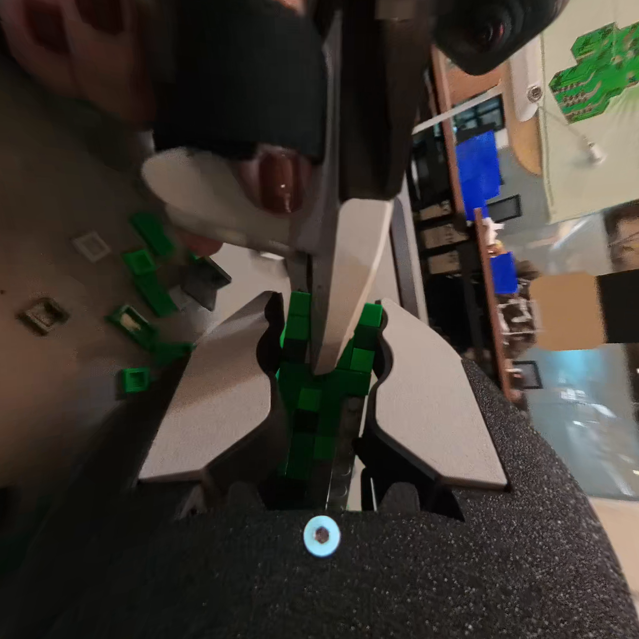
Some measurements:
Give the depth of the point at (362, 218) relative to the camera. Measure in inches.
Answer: 3.0 in
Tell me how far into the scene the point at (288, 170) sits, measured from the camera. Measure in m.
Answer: 0.074 m
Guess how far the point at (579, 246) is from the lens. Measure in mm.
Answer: 3046 mm
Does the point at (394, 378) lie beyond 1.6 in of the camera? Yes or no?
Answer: Yes
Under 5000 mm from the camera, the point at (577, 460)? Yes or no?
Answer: Yes
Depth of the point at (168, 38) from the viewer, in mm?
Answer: 70 mm
